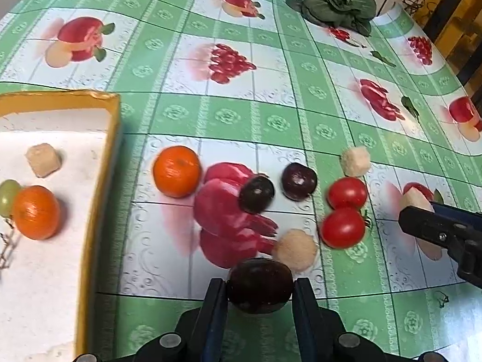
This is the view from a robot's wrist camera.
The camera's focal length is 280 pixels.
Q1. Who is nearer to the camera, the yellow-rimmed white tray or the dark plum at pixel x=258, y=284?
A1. the dark plum

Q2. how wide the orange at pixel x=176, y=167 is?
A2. about 3.3 centimetres

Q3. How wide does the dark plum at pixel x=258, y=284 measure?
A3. about 2.8 centimetres

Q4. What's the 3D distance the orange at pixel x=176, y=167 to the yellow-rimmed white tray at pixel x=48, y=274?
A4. about 11.5 centimetres

